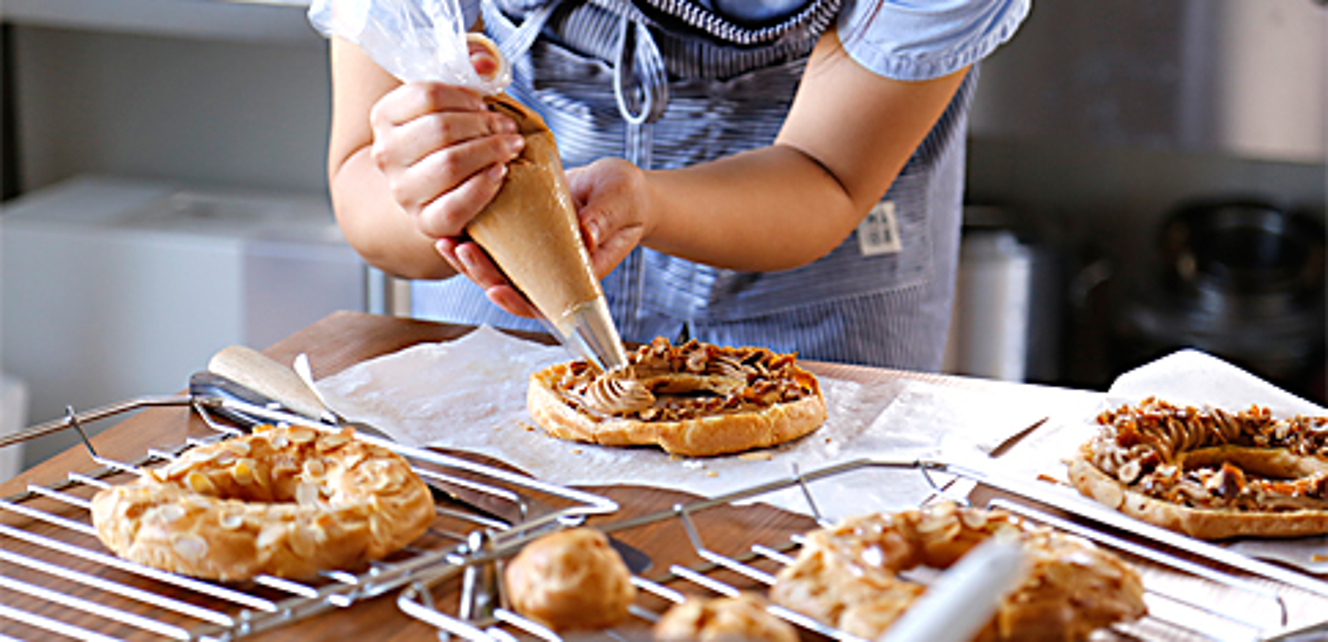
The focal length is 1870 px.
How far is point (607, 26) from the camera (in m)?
1.27
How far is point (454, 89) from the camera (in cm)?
105.1
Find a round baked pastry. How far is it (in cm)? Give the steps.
Location: (267, 506)
Endpoints: (94, 522), (429, 495)
Span in pixels = sqrt((429 - 94)^2 + (522 - 495)^2) = 336 px
Real span ≈ 16.3 cm
Distance = focal length * real span / span in pixels = 1870 * 16.3 / 336 = 90.7 cm
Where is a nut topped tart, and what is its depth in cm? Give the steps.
Location: (681, 399)
Endpoints: (528, 401), (824, 399)
Span in pixels = sqrt((824 - 528)^2 + (401 - 399)^2) = 296 px
Real span ≈ 17.2 cm
Distance = focal length * real span / span in pixels = 1870 * 17.2 / 296 = 108.7 cm
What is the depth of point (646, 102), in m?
1.28
